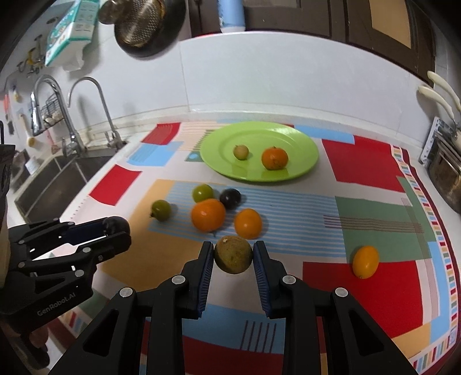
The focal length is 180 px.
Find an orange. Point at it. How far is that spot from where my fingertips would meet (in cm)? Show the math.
Where the fingertips would meet: pixel (234, 247), depth ≈ 12.9 cm
Orange: pixel (209, 213), depth ≈ 18.7 cm
Ahead = object depth − fingertip depth = 18.7 − 12.9 = 5.8 cm
Right of the fingertips ≈ -2.7 cm
Down from the fingertips ≈ -2.1 cm
Straight-line distance = √(ahead² + right² + down²) = √(5.8² + (-2.7)² + (-2.1)²) = 6.7 cm
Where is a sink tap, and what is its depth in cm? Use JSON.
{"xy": [115, 142], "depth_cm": 42.0}
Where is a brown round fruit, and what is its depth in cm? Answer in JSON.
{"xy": [232, 251], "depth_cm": 10.9}
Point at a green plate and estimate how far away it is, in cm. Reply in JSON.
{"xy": [258, 136], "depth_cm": 36.2}
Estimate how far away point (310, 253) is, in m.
0.177
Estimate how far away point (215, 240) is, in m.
0.199
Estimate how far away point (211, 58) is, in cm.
31.7
